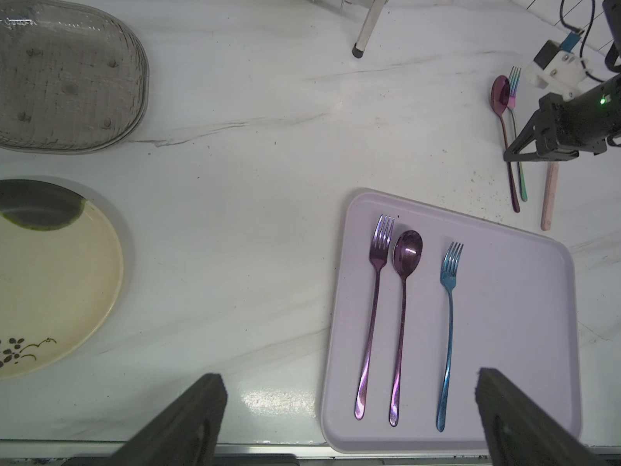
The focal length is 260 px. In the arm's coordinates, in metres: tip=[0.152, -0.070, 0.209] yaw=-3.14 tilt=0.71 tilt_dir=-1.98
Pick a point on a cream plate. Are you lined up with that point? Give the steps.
Cream plate: pixel (38, 253)
Spot straight below the gripper: (275, 315)
Error right in the picture ≈ -0.205 m
Error up in the picture ≈ 0.056 m
Picture right, in the arm's axes = (cos(yaw), sin(yaw)) = (cos(-3.14), sin(-3.14)) = (-1.000, -0.002)
Picture up, in the arm's axes = (-sin(yaw), cos(yaw)) = (0.002, -1.000)
Move = error right · picture right + error up · picture up = -0.205 · (-1.000, -0.002) + 0.056 · (0.002, -1.000) = (0.205, -0.056) m
Target = tip + move = (0.152, -0.070) + (0.205, -0.056) = (0.357, -0.126) m
Distance to move = √(0.205² + (-0.056)²) = 0.213 m
Lined up (within 0.02 m)? 0.213 ≥ 0.02, so no
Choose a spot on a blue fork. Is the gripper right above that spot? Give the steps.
Blue fork: pixel (450, 266)
Spot straight below the gripper: (275, 315)
Error right in the picture ≈ 0.226 m
Error up in the picture ≈ 0.052 m
Picture right, in the arm's axes = (cos(yaw), sin(yaw)) = (cos(-3.14), sin(-3.14)) = (-1.000, -0.002)
Picture up, in the arm's axes = (-sin(yaw), cos(yaw)) = (0.002, -1.000)
Move = error right · picture right + error up · picture up = 0.226 · (-1.000, -0.002) + 0.052 · (0.002, -1.000) = (-0.226, -0.052) m
Target = tip + move = (0.152, -0.070) + (-0.226, -0.052) = (-0.074, -0.122) m
Distance to move = √((-0.226)² + (-0.052)²) = 0.232 m
Lined up (within 0.02 m)? 0.232 ≥ 0.02, so no
